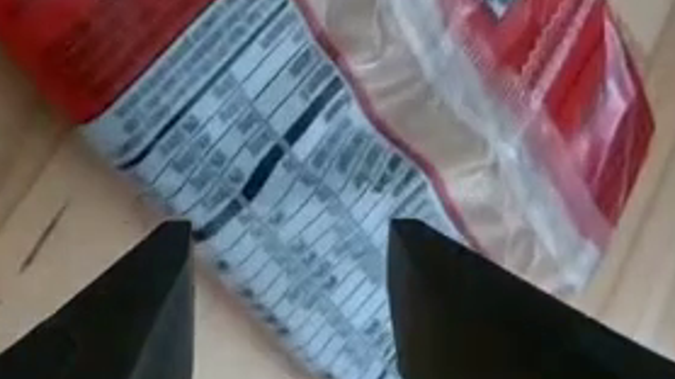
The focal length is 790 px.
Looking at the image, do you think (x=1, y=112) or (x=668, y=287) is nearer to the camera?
(x=1, y=112)

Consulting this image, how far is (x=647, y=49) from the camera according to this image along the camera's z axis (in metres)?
0.214

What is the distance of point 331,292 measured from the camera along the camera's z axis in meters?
0.146

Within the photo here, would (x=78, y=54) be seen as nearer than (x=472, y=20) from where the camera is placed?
Yes

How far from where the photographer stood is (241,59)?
0.121m

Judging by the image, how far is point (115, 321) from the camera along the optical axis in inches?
2.83

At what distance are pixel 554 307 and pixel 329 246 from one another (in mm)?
65

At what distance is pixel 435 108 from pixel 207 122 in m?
0.053

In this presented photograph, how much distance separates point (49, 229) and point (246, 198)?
33 mm

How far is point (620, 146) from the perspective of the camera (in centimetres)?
20.4

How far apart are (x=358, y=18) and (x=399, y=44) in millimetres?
11

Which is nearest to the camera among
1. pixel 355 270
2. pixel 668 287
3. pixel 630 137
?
pixel 355 270

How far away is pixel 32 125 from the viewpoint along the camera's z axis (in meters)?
0.104

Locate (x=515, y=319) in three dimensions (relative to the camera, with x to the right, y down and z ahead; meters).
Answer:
(0.016, 0.012, 0.079)

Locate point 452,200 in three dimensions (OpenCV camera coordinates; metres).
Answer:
(0.023, 0.002, 0.164)

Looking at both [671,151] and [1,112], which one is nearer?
[1,112]

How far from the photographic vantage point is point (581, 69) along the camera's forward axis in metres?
0.185

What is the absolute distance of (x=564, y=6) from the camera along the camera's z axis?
0.576 ft

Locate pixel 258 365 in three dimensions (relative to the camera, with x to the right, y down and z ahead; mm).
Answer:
(-15, 31, 142)

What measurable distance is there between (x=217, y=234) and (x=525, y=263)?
8.7 cm

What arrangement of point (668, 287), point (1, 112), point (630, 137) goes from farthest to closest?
1. point (668, 287)
2. point (630, 137)
3. point (1, 112)

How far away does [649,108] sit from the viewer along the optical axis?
213 mm

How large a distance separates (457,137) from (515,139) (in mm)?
19
